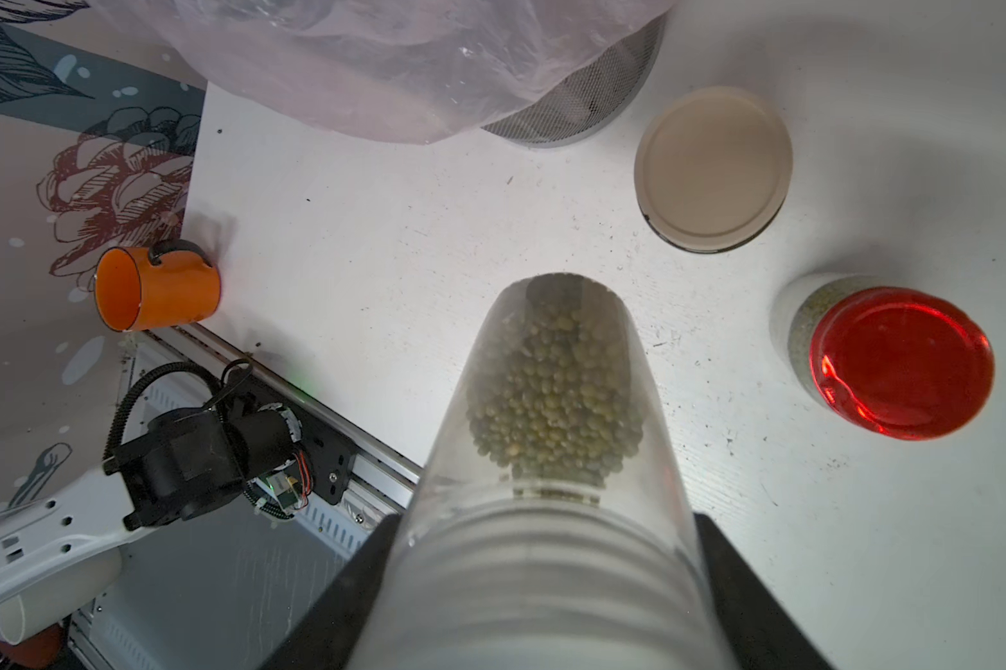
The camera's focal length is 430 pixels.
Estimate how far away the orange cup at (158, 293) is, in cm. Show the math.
Real size: about 8.5 cm
Edges: (152, 247), (163, 327)
Apparent size = sqrt((163 - 152)^2 + (327 - 247)^2) = 81 px
Depth = focal length * real size / apparent size = 430 * 8.5 / 81 = 45.1 cm
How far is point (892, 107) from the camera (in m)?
0.295
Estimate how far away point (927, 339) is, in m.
0.184
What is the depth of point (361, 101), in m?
0.189
